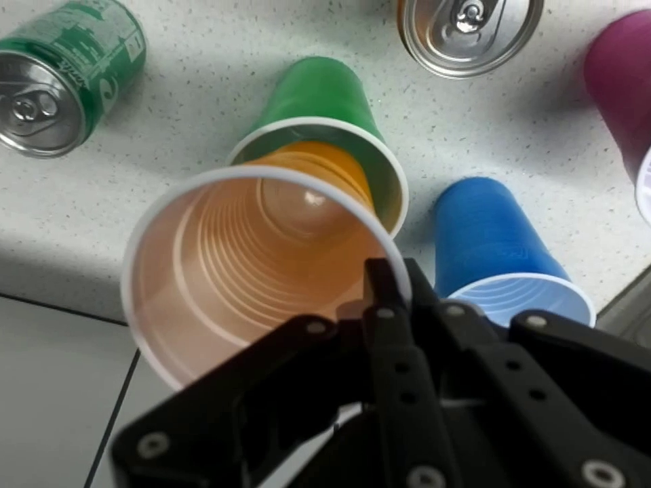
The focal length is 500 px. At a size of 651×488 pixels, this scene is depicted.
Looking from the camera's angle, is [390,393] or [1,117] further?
[1,117]

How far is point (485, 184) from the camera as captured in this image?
0.360m

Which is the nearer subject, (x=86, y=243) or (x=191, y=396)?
(x=191, y=396)

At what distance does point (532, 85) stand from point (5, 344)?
0.481 meters

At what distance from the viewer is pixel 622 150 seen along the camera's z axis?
25.6 centimetres

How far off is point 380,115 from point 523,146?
0.331 feet

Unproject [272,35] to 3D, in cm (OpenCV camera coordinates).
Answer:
(-3.3, -12.9, 30.7)

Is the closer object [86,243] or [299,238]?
[299,238]

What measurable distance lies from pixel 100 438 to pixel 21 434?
6.1cm

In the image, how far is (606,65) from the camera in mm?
286

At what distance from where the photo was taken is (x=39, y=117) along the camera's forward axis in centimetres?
23.4

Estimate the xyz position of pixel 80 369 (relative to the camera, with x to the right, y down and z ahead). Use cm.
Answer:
(-22.7, 11.6, 44.9)

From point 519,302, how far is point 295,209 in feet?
0.563

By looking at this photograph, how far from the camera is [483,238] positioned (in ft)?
1.047

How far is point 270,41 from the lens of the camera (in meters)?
0.310

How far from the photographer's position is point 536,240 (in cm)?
31.4

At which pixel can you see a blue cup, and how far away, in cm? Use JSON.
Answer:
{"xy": [483, 230], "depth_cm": 32.4}

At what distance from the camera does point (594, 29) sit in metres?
0.298
